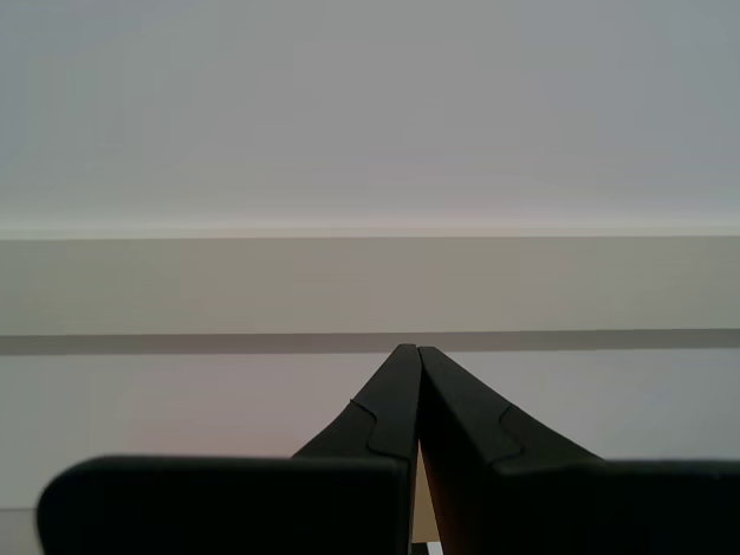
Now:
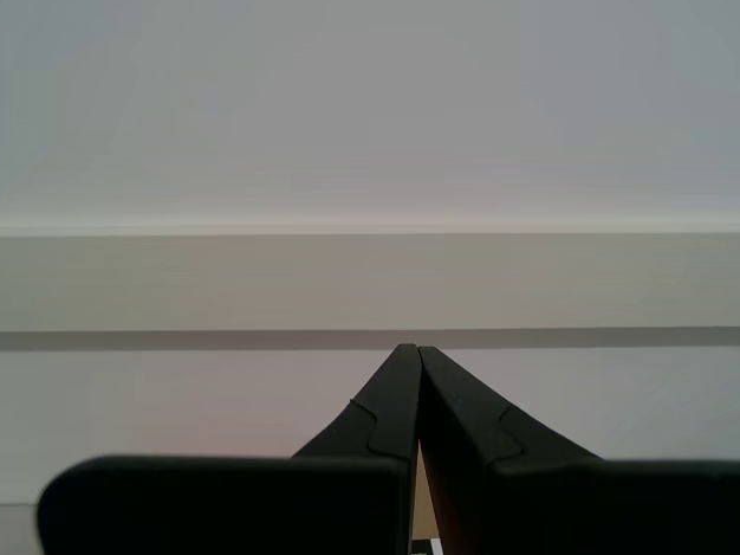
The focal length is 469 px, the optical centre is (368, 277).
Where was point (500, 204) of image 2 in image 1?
[660, 196]
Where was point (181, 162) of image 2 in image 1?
[411, 66]
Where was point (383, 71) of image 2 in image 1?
[618, 45]
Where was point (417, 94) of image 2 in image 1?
[636, 75]
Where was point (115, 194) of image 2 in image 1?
[334, 76]
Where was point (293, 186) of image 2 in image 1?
[501, 123]
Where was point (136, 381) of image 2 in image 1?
[264, 274]
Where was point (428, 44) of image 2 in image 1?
[662, 34]
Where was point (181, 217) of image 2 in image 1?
[387, 119]
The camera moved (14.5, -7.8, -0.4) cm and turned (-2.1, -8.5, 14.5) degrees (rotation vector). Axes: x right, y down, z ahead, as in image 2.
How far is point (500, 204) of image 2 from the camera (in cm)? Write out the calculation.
Match in image 1: (660, 196)
Lens distortion: small
Corrected for the turn = (660, 196) rotated by (2.1, 8.5, -14.5) degrees = (733, 79)
Shift in x = 733 − 500 = 233 px
Pixels from centre = 733 − 368 = 365 px
Depth = (focal length × move right − pixels from centre × move ahead) ÷ shift = (469 × 14.5 − 365 × (-0.4)) ÷ 233 = (6800.5 − (-146)) ÷ 233 = 6946.5 ÷ 233 = 29.8 cm
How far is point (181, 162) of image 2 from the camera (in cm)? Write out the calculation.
Match in image 1: (411, 66)
Lens distortion: small
Corrected for the turn = (411, 66) rotated by (2.1, 8.5, -14.5) degrees = (424, 28)
Shift in x = 424 − 181 = 243 px
Pixels from centre = 424 − 368 = 56 px
Depth = (focal length × move right − pixels from centre × move ahead) ÷ shift = (469 × 14.5 − 56 × (-0.4)) ÷ 243 = (6800.5 − (-22.4)) ÷ 243 = 6822.9 ÷ 243 = 28.1 cm
